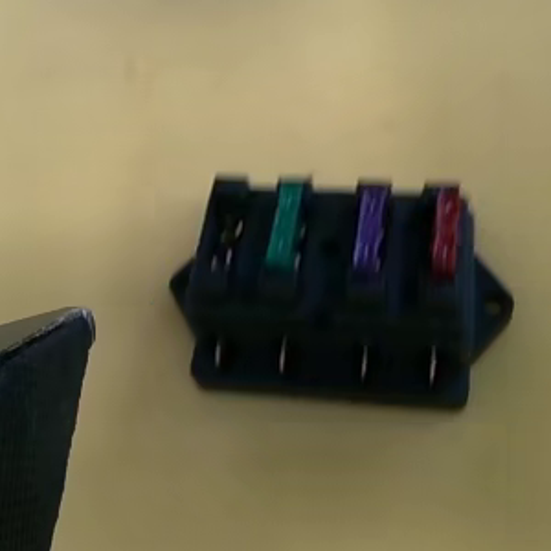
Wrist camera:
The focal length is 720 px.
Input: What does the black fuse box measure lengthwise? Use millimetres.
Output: 83 millimetres
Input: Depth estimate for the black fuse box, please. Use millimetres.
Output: 156 millimetres
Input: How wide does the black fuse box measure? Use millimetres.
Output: 46 millimetres
